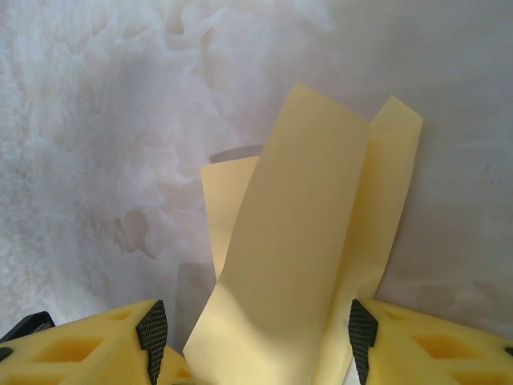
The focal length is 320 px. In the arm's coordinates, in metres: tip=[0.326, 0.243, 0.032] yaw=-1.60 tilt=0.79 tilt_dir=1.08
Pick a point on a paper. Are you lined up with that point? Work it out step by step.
Paper: at (278, 233)
Spot straight below the gripper: (290, 296)
Offset right in the image ≈ -0.007 m
Offset up in the image ≈ 0.021 m
Image right, in the arm's axes = (cos(yaw), sin(yaw)) = (cos(-1.60), sin(-1.60)) = (-0.029, -1.000)
Image up, in the arm's axes = (-sin(yaw), cos(yaw)) = (1.000, -0.029)
Move = offset right * image right + offset up * image up = -0.007 * (-0.029, -1.000) + 0.021 * (1.000, -0.029) = (0.021, 0.006) m
New position = tip + move = (0.326, 0.243) + (0.021, 0.006) = (0.347, 0.249) m
Distance to move = sqrt(0.021^2 + 0.006^2) = 0.022 m
Lined up (within 0.02 m)? 0.022 >= 0.02, so no
